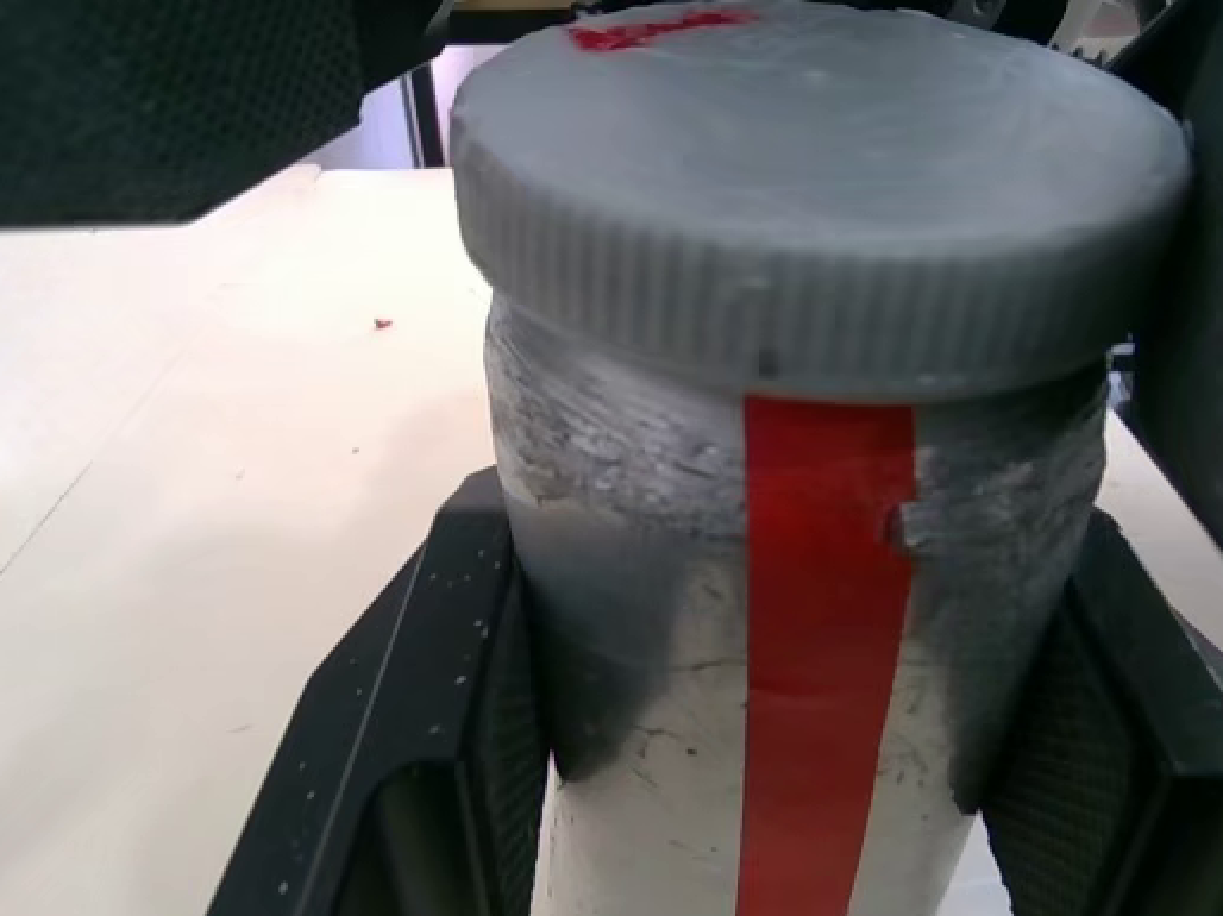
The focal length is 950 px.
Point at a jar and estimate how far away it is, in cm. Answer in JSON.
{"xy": [638, 802], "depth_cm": 7.2}
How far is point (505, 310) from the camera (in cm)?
6.1
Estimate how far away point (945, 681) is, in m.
0.063
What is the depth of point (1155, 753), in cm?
5.8
